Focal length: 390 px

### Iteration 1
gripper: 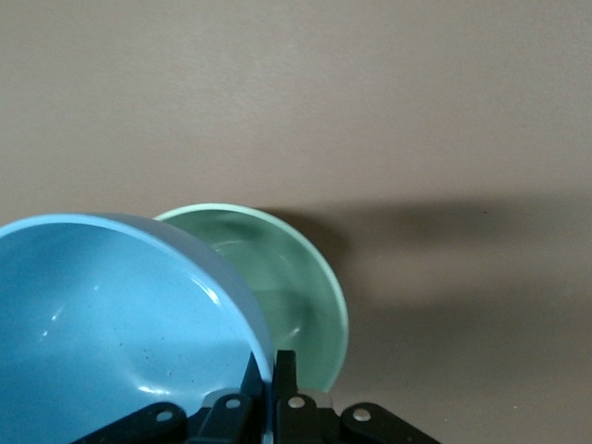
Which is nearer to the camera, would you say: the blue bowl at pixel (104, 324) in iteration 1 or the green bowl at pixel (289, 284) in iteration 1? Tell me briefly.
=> The blue bowl, it seems.

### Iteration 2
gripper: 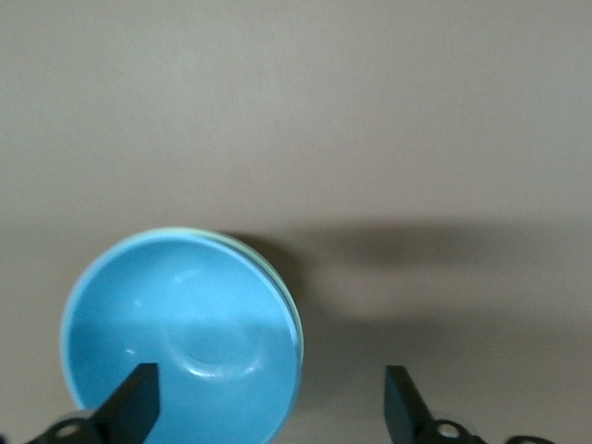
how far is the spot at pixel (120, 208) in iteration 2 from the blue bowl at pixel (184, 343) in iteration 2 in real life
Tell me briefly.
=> Somewhere around 4.2 inches.

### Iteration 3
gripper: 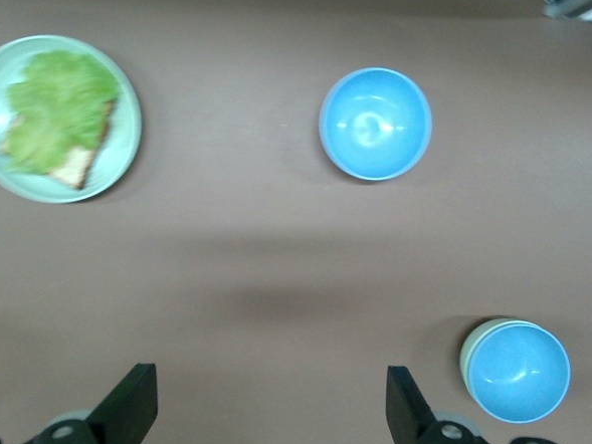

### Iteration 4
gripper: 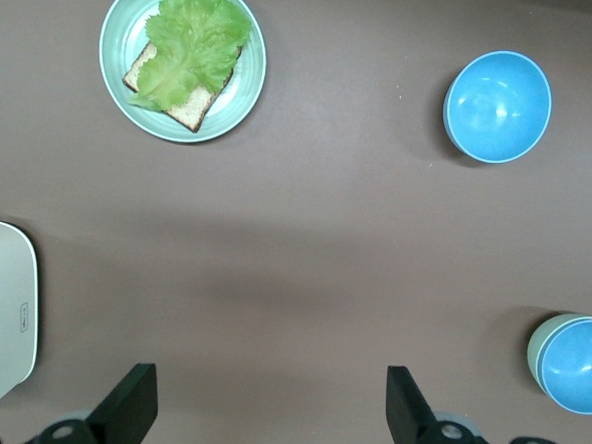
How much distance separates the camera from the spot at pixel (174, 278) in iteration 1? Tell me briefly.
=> I'd estimate 7.0 inches.
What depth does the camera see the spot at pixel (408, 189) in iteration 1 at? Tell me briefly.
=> It's about 9.5 inches away.
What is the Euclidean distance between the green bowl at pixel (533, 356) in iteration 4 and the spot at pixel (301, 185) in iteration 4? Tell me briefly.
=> approx 16.4 inches
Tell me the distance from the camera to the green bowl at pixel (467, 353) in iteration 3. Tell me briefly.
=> It's roughly 20.9 inches from the lens.
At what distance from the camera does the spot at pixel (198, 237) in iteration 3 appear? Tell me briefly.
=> About 20.8 inches.
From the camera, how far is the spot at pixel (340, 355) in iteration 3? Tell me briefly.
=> Around 22.1 inches.
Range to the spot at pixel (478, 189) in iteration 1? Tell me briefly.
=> I'd estimate 9.3 inches.
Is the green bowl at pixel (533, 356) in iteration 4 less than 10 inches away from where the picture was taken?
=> No.
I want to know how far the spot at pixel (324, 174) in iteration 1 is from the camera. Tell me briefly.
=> Roughly 9.6 inches from the viewpoint.
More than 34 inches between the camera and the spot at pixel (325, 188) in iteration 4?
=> No.
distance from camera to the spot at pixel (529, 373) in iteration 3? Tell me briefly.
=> Roughly 21.9 inches from the viewpoint.
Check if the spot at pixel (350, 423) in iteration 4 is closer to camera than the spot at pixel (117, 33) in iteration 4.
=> No.
